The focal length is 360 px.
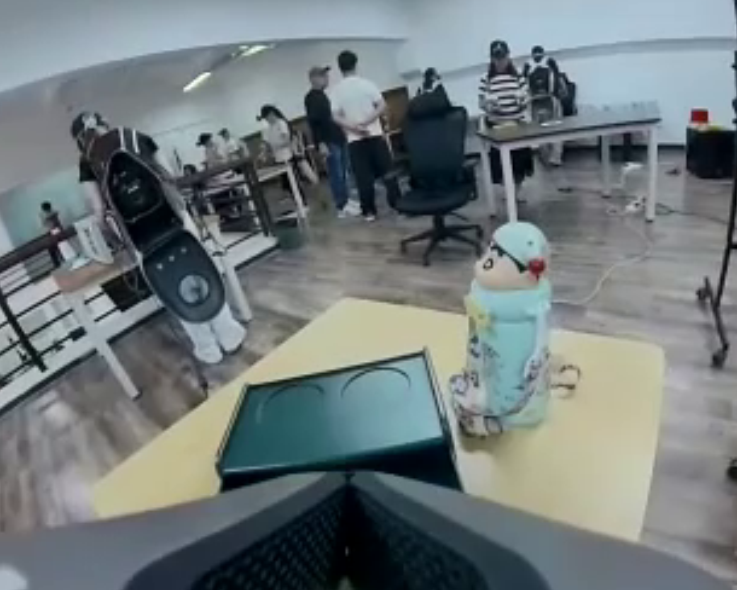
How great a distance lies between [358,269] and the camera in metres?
2.75

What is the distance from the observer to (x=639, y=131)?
3.92m

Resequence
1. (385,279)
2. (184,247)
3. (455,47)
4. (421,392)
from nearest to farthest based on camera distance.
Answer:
1. (421,392)
2. (184,247)
3. (385,279)
4. (455,47)

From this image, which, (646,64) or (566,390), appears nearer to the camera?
(566,390)

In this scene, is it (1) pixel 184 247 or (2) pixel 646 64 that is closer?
(1) pixel 184 247

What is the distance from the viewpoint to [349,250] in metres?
3.17

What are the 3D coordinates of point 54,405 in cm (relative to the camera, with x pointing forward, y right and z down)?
(191.9, -211.1, 75.3)

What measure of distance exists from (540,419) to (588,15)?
5278 mm

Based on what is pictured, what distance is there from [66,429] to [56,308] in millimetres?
1283

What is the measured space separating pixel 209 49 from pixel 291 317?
109.20 inches

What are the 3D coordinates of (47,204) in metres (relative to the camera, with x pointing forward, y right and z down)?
(5.671, -6.419, -1.822)

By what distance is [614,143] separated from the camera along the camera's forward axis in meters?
4.10

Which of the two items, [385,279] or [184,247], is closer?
[184,247]

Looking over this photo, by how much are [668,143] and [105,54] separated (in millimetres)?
6094

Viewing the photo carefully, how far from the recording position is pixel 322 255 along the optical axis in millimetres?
3222

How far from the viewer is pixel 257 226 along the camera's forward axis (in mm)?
4083

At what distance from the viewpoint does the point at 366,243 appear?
323.3 cm

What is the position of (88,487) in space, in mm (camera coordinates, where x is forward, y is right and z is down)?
(1286, -1270, 887)

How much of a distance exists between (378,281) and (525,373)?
2.17 meters

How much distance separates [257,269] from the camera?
330.1cm

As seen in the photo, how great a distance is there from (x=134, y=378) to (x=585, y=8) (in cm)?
592.4

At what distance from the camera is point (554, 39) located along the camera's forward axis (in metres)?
3.83

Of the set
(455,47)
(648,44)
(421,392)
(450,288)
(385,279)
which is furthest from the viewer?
(455,47)
